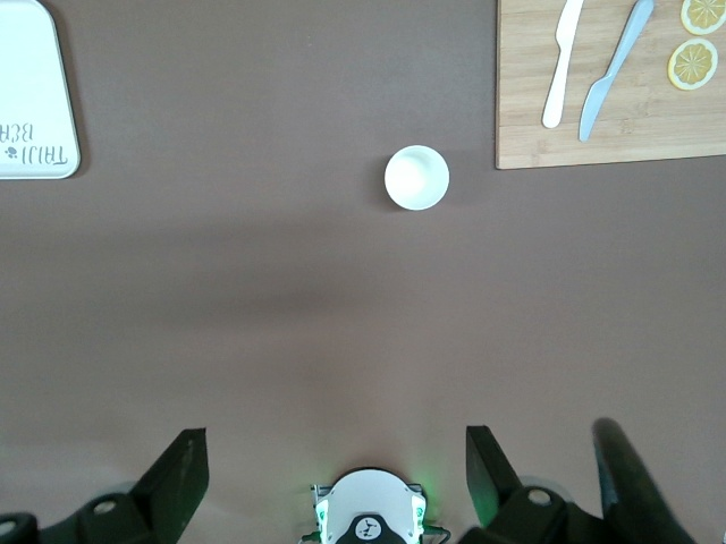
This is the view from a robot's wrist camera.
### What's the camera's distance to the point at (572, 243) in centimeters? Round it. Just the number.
62

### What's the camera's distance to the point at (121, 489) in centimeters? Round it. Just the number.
74

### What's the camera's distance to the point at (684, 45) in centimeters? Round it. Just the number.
54

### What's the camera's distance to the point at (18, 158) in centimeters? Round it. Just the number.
59

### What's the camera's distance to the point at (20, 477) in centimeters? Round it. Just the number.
74

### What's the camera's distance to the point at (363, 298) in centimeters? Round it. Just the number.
65

